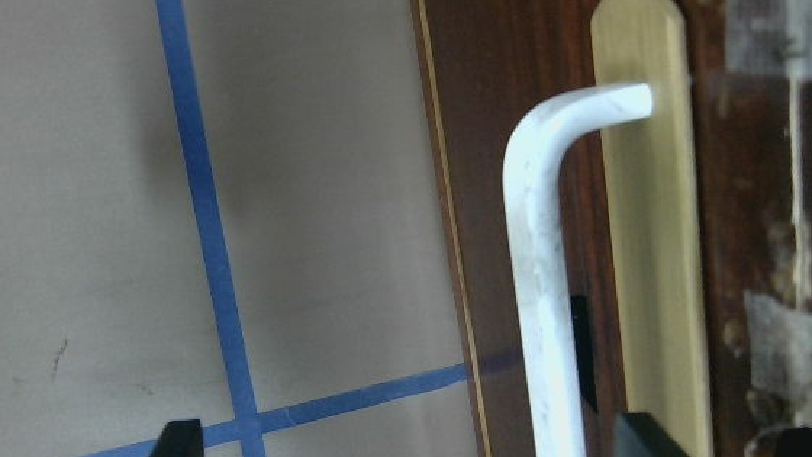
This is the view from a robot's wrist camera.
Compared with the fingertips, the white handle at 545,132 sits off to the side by 2.8 centimetres right.
